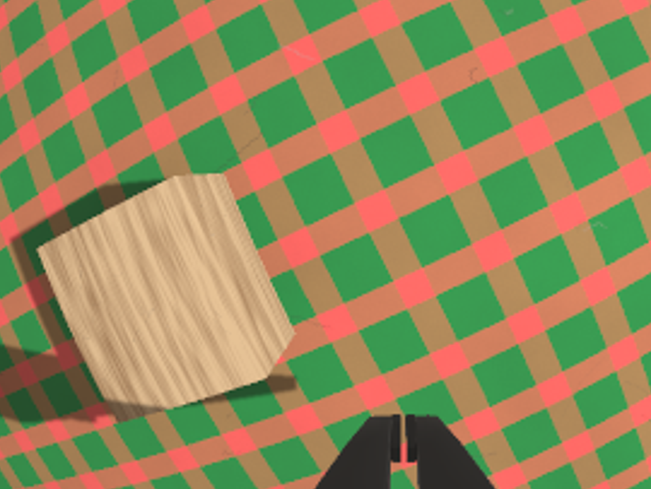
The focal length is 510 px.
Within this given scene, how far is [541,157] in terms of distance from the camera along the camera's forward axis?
13.4 centimetres

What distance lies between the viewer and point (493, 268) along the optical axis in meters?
0.14

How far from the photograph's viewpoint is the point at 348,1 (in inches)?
5.34

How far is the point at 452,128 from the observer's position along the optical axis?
137mm

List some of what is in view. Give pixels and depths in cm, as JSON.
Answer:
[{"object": "block", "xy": [167, 297], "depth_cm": 12.1}]

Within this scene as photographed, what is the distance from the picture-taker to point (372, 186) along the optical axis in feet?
0.47

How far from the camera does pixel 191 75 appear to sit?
5.76 inches

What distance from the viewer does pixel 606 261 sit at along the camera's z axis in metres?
0.14

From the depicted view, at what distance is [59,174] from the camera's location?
0.16 meters
